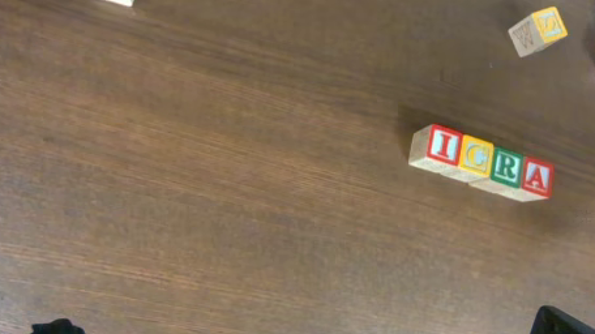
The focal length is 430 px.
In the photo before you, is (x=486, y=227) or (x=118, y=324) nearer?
(x=118, y=324)

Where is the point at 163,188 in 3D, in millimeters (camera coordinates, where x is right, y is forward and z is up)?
(-101, 320, -17)

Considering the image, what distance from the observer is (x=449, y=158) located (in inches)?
13.82

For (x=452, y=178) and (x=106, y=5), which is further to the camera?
(x=452, y=178)

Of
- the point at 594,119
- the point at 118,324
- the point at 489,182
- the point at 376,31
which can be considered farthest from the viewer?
the point at 594,119

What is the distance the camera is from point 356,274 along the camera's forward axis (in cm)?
34.2

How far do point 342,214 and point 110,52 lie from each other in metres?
0.22

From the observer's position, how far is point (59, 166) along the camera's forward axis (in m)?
0.31

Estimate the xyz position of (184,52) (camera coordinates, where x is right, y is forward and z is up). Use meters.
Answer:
(-0.091, 0.345, 0.091)

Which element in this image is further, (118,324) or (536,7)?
(536,7)

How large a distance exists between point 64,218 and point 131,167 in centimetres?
5.8

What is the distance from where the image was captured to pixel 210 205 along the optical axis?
0.33 m

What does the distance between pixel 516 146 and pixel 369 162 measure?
15.1 centimetres

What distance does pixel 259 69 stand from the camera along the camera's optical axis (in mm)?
357

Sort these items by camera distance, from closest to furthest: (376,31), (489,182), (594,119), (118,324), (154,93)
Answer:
(118,324) < (154,93) < (489,182) < (376,31) < (594,119)

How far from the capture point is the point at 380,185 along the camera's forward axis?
1.188 ft

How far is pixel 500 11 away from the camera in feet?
1.42

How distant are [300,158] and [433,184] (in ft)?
0.40

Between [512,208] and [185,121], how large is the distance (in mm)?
300

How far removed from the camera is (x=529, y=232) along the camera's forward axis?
15.31 inches

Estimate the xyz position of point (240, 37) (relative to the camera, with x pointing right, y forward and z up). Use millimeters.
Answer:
(-47, 359, 108)

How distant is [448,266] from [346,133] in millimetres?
145

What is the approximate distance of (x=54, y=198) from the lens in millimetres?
301
